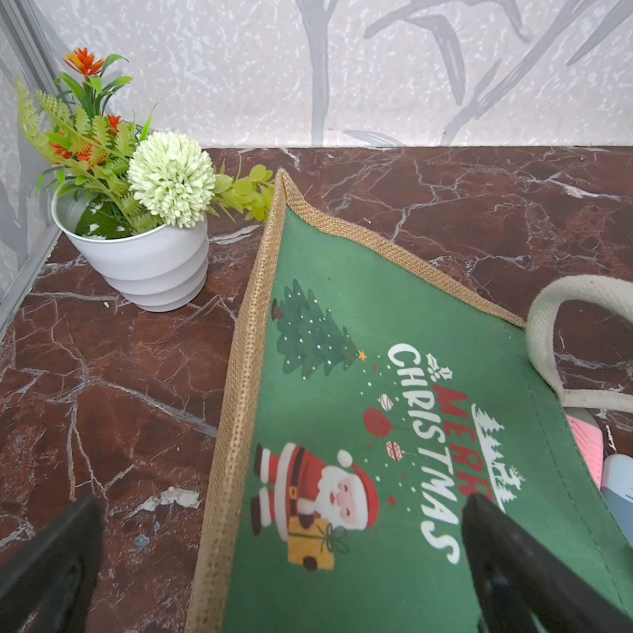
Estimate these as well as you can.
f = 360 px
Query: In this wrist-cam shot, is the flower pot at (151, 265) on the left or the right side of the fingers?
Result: left
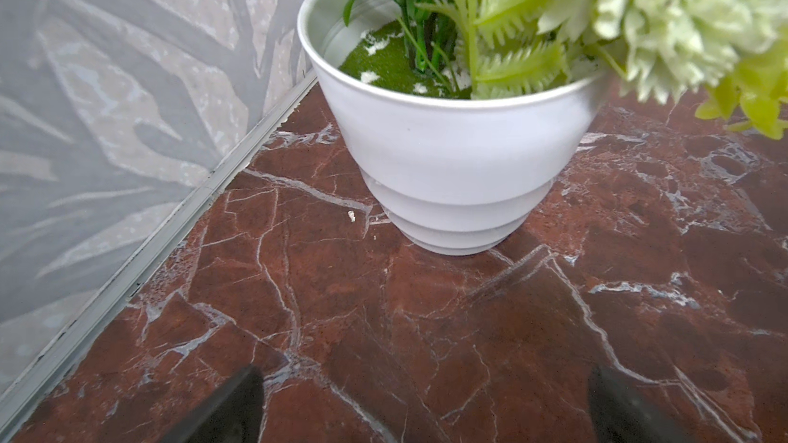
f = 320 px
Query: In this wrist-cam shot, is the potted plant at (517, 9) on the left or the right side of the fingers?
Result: right
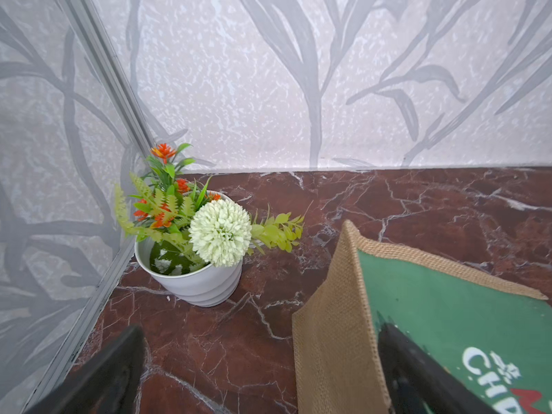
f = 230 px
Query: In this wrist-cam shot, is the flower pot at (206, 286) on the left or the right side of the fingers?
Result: left
